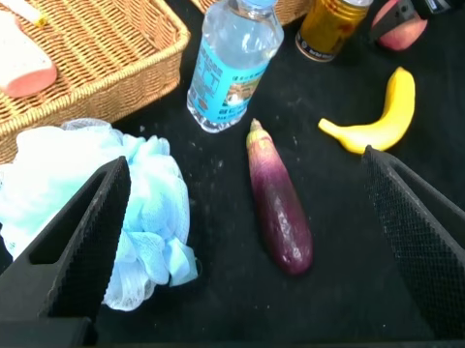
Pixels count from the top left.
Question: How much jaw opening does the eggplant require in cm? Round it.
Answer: 4 centimetres

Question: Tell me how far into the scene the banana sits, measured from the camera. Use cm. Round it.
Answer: 37 centimetres

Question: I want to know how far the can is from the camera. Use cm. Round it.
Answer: 38 centimetres

